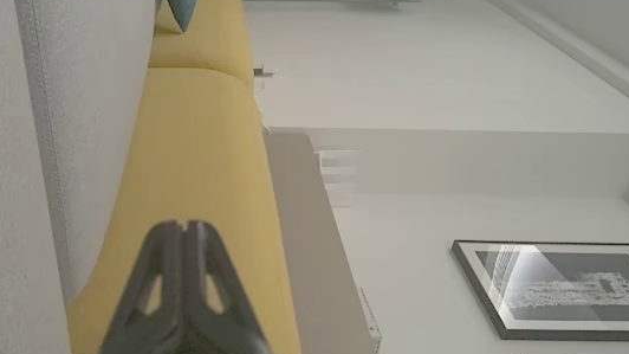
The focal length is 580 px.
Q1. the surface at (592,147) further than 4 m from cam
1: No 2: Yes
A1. 1

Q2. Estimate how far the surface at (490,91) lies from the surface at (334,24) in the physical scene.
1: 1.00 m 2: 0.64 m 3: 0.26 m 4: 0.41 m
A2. 1

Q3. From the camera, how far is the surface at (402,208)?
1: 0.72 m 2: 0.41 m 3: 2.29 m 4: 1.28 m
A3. 3

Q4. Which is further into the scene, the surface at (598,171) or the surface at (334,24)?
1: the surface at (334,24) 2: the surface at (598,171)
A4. 1

